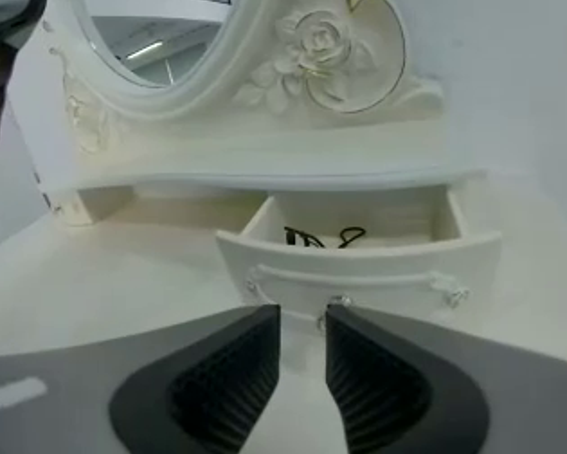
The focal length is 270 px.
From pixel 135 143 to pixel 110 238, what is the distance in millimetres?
176

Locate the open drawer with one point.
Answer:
(357, 245)

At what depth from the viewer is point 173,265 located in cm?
30.7

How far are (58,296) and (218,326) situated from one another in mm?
336

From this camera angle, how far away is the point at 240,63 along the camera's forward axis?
0.930 ft

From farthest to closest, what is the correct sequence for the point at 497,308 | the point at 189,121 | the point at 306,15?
the point at 189,121 → the point at 306,15 → the point at 497,308

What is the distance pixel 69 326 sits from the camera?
25.2 centimetres

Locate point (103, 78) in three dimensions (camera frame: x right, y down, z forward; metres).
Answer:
(-0.323, -0.245, 0.383)

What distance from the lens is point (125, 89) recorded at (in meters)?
0.382

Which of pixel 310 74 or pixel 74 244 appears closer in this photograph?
pixel 310 74

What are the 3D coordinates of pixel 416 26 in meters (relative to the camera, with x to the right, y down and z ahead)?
(0.133, -0.194, 0.203)

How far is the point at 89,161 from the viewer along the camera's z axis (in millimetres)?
520

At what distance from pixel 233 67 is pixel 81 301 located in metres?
0.331

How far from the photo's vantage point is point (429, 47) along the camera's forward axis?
0.689 ft

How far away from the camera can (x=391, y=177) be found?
170 millimetres

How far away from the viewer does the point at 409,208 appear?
0.199 meters

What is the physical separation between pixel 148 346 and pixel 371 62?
0.938 ft

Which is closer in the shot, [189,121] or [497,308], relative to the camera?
[497,308]

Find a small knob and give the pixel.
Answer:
(341, 299)
